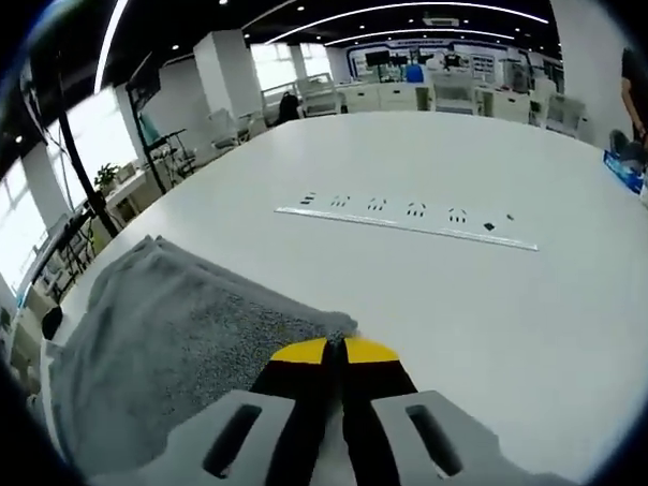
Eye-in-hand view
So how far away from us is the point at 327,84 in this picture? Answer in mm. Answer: It's roughly 2131 mm from the lens.
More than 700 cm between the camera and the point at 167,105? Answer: no
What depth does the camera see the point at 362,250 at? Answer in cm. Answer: It's 18.7 cm away.
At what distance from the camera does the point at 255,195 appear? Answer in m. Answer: Looks like 0.319 m.
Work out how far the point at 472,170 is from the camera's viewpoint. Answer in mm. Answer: The camera is 250 mm from the point at 472,170.
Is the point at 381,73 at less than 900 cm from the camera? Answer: yes
